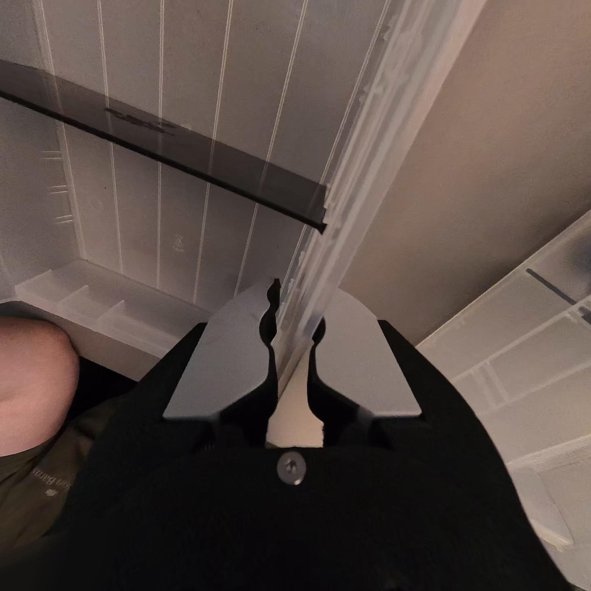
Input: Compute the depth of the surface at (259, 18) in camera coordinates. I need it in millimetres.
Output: Approximately 118 mm.
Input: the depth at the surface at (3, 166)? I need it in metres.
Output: 0.147 m.
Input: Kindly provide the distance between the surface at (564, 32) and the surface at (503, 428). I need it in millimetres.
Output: Approximately 163 mm.
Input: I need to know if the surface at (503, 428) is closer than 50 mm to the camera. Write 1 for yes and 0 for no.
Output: 0
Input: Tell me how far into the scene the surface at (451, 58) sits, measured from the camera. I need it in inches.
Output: I'd say 3.5 in.
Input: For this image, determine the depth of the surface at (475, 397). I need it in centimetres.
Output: Looks like 12.1 cm.
